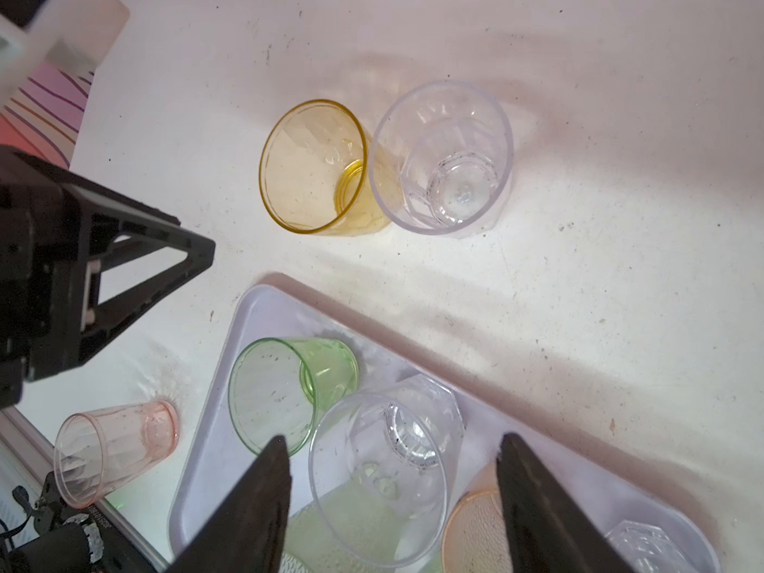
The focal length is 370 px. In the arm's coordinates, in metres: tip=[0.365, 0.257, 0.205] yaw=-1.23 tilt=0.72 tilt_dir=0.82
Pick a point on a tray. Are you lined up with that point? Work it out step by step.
Tray: pixel (273, 314)
Where the gripper would land if lowered vertically: (489, 363)
Gap right in the picture ≈ -0.199 m
Gap up in the picture ≈ 0.031 m
Picture right, in the arm's axes = (cos(yaw), sin(yaw)) = (cos(-1.23), sin(-1.23)) = (0.334, -0.942)
Picture up, in the arm's axes = (-sin(yaw), cos(yaw)) = (0.942, 0.334)
Move = gap right × picture right + gap up × picture up = -0.199 × (0.334, -0.942) + 0.031 × (0.942, 0.334) = (-0.037, 0.198) m
Goal = tip + move = (0.365, 0.257) + (-0.037, 0.198) = (0.328, 0.455) m
Length of the move = √((-0.037)² + 0.198²) = 0.201 m
Lined up (within 0.02 m)? 0.201 ≥ 0.02, so no
